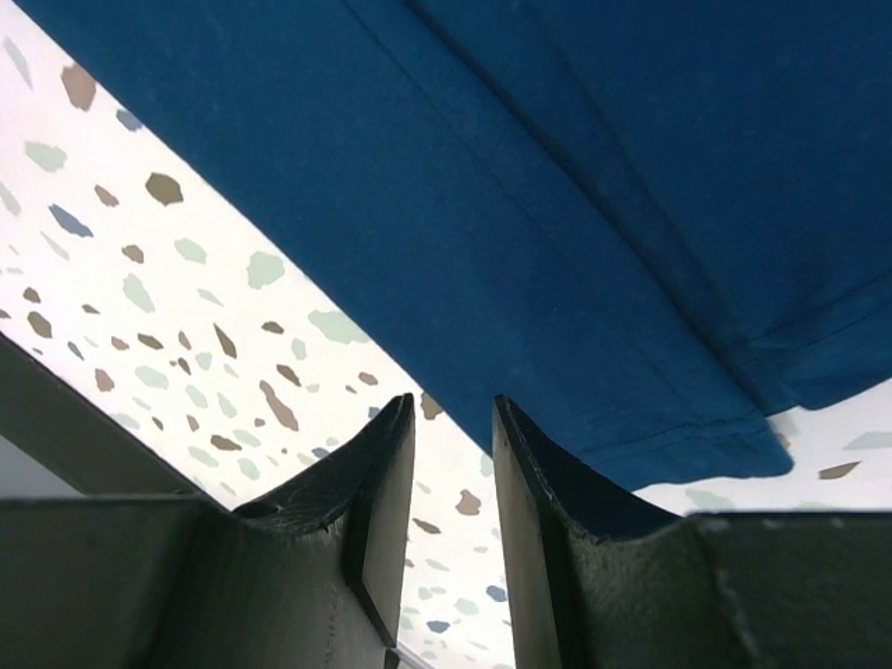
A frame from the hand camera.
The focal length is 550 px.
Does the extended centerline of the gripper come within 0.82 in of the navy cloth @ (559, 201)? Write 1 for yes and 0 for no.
0
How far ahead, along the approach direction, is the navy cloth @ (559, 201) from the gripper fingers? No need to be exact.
roughly 4 cm
